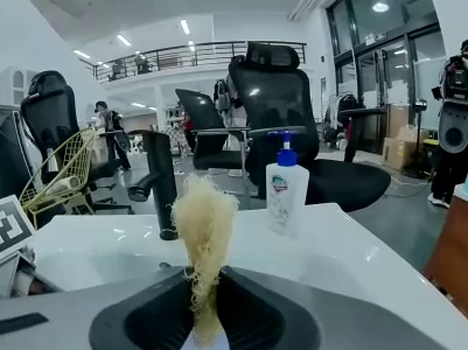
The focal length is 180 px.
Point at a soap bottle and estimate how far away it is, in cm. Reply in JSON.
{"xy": [287, 181], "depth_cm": 25.1}
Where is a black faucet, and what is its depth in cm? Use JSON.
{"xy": [162, 163], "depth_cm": 26.9}
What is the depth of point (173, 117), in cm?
540.4
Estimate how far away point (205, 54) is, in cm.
479.1
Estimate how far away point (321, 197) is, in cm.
47.8
